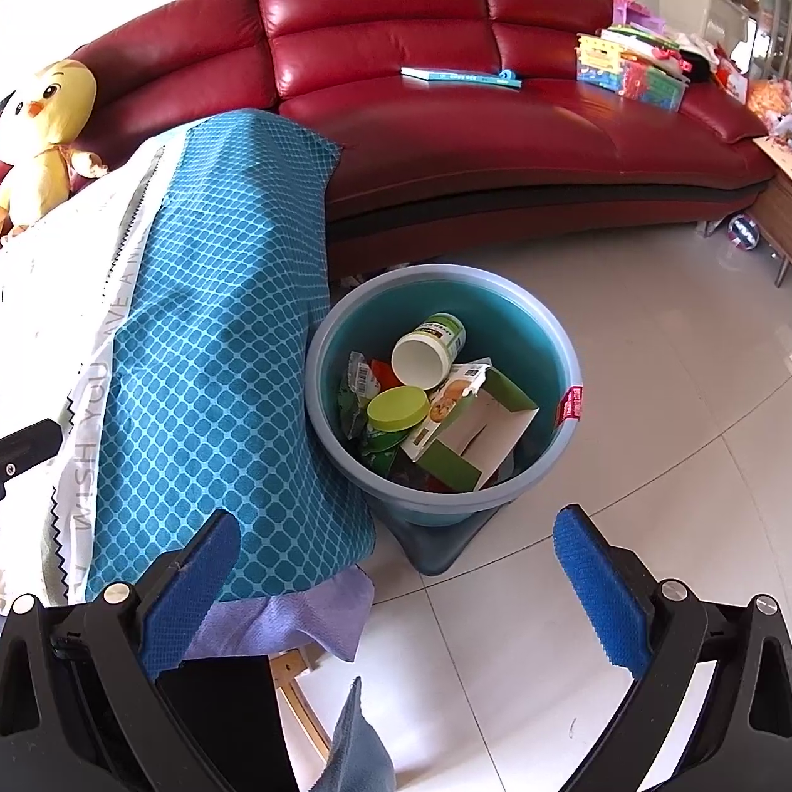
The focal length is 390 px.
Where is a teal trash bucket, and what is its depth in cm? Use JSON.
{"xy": [535, 477], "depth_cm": 26.2}
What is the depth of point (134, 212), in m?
0.363
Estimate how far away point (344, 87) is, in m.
0.778
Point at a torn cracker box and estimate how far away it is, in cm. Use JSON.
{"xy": [475, 427], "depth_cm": 31.3}
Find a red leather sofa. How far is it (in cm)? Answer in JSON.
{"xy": [529, 126], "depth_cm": 62.0}
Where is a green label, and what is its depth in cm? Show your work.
Pixel: (428, 354)
Opposite edges: (402, 336), (453, 362)
Size in pixels = √((453 - 402)² + (362 - 336)²) = 57 px
True size ≈ 5.1 cm
Depth = focal length × true size / size in pixels = 390 × 5.1 / 57 = 34.9 cm
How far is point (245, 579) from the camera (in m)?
0.176
